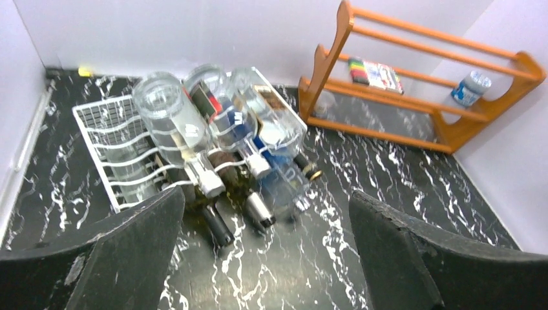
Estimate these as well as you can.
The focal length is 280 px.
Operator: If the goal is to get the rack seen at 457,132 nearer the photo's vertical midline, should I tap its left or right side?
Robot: right
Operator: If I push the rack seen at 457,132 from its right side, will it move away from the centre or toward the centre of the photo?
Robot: toward the centre
